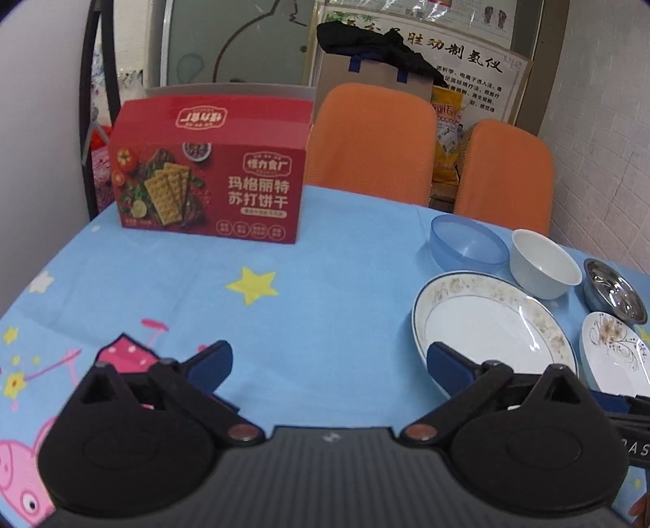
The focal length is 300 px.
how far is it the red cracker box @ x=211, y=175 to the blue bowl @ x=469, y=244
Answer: 315mm.
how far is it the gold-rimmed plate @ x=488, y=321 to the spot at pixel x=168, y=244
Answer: 339mm.
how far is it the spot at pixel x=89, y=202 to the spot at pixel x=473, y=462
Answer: 695mm.
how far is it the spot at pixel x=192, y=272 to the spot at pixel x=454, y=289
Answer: 252mm.
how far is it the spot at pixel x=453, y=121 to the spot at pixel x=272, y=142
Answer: 1054mm.
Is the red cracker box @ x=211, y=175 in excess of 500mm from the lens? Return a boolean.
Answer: False
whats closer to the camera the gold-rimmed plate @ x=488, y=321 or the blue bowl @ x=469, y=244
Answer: The gold-rimmed plate.
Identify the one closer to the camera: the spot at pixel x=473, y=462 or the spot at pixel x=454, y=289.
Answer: The spot at pixel x=473, y=462.
